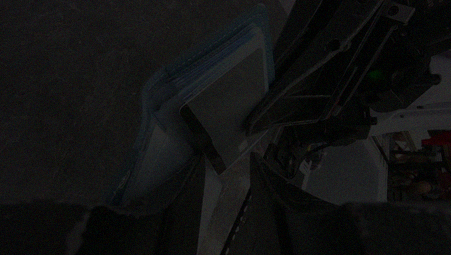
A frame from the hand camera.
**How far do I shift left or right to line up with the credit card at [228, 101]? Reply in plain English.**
Measured sideways from the fingers, the position of the credit card at [228, 101] is 0.2cm right.

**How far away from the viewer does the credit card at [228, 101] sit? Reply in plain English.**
The distance between the lens and the credit card at [228, 101] is 12.3cm.

